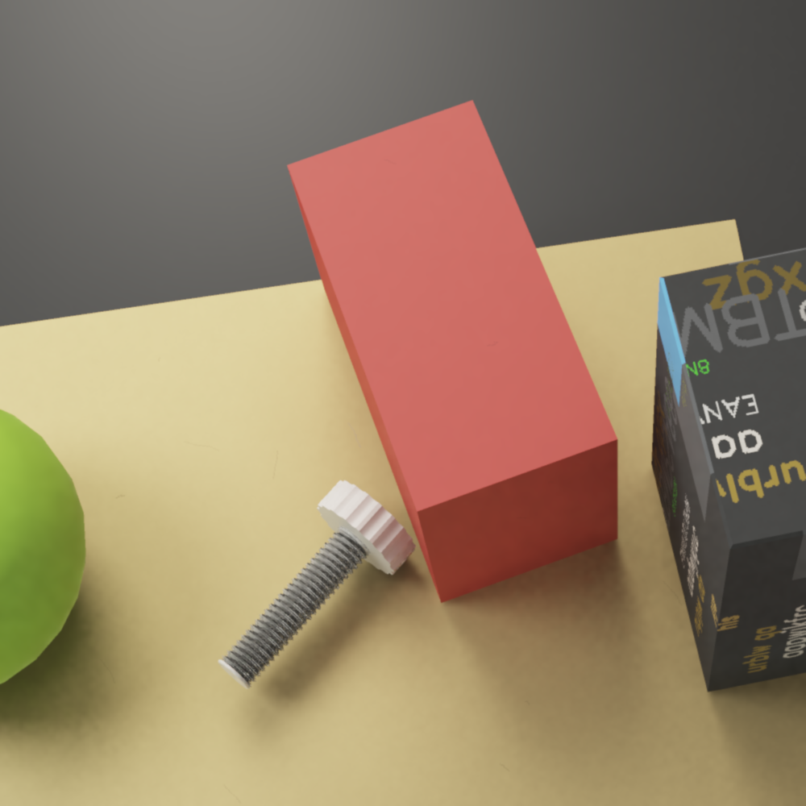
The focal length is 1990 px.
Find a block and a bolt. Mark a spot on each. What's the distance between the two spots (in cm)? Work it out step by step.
Block: pixel (460, 351), depth ~ 51.3 cm
Bolt: pixel (322, 575), depth ~ 55.1 cm
Difference across the image ~ 7.2 cm
Depth difference = 55.1 - 51.3 = 3.8 cm
Distance = sqrt(difference across the image**2 + depth difference**2) = sqrt(7.2**2 + 3.8**2) = 8.1 cm
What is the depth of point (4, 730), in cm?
56.2
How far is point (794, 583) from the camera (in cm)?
46.9
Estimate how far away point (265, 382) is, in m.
0.60
